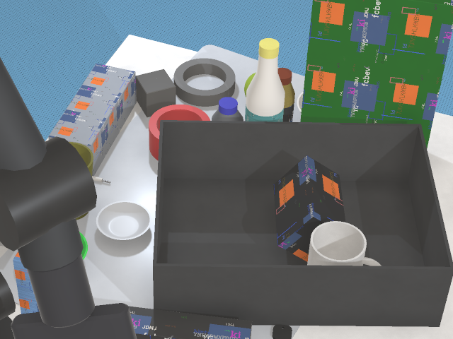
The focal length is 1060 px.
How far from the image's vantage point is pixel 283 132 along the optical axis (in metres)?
1.628

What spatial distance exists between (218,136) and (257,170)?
95mm

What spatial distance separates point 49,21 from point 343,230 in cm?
215.0

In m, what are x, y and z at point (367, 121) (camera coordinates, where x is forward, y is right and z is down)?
(1.679, 0.223, -0.076)

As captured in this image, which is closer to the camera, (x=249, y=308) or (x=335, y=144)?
(x=249, y=308)

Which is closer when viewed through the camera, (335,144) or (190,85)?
(335,144)

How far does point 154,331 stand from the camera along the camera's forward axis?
1417 mm

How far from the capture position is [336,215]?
60.48 inches

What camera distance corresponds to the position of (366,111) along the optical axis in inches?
65.58

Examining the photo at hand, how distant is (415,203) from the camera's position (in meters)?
1.639

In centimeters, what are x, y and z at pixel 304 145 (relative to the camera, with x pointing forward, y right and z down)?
(164.7, 12.1, -3.7)

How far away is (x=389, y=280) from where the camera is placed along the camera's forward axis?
1.418 meters

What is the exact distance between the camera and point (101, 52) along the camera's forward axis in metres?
3.316

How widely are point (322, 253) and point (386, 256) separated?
0.380ft

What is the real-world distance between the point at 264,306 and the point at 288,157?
0.982 ft

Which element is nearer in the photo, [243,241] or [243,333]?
[243,333]

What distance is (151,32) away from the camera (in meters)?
3.403

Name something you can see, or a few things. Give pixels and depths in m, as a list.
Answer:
- box [306,204]: 1.523 m
